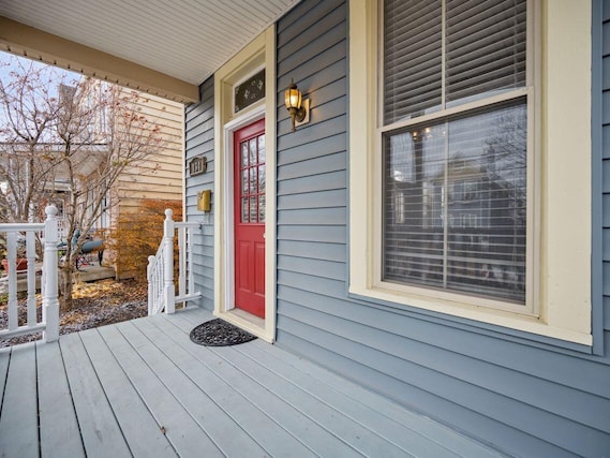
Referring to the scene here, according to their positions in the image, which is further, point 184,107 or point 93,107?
point 93,107

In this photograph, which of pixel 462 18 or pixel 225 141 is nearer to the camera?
pixel 462 18

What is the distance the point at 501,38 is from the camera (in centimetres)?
140

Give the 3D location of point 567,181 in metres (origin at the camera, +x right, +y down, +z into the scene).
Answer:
(1.04, -0.19, 1.16)

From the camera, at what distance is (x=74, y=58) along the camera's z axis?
3030 millimetres

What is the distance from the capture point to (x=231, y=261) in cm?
348

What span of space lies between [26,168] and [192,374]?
4.75 meters

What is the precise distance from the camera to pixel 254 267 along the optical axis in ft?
10.4

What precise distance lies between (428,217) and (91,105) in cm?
618

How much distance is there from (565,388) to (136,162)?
22.5 feet

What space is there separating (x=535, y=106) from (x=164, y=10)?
2779 millimetres

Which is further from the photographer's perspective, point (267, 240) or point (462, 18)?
point (267, 240)

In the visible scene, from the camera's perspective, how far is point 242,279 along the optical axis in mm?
3368

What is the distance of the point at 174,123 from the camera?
21.8 ft

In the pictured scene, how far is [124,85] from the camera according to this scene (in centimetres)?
352

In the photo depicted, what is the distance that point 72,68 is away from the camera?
10.3 ft

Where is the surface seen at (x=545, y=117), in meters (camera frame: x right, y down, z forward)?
(1.01, -0.47, 1.23)

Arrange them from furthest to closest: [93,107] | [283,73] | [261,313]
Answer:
[93,107], [261,313], [283,73]

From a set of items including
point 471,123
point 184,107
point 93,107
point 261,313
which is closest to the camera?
point 471,123

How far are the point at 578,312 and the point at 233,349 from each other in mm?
2257

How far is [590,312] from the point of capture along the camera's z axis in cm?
113

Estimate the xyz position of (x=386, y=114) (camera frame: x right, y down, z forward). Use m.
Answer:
(0.51, -0.72, 1.88)

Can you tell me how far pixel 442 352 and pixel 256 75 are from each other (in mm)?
2989
